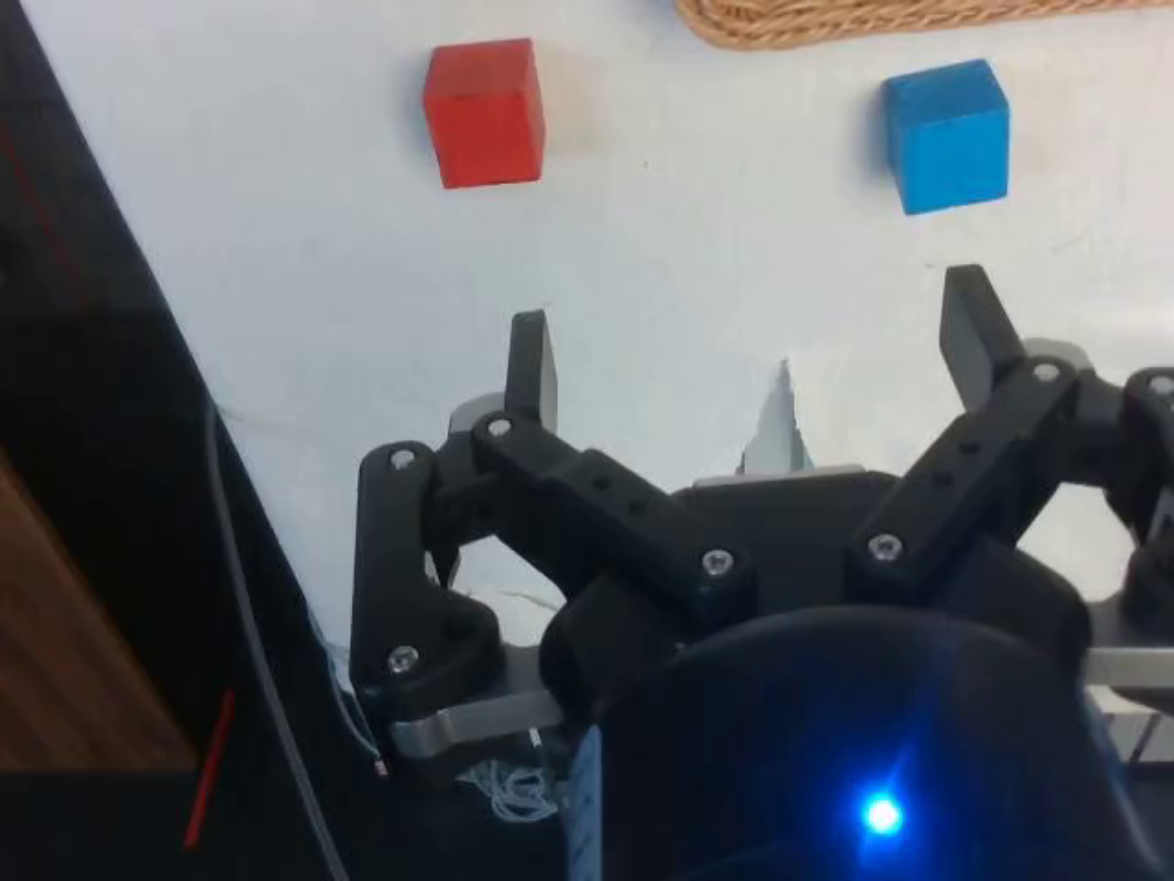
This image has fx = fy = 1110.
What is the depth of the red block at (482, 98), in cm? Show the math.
True size ≈ 6.5 cm
Edges: (477, 44), (491, 183)
Size in pixels = √((491 - 477)² + (183 - 44)²) = 140 px
Depth = focal length × true size / size in pixels = 1110 × 6.5 / 140 = 51.5 cm
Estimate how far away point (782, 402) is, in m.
0.718
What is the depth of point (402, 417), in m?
0.740
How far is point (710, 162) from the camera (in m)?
0.595
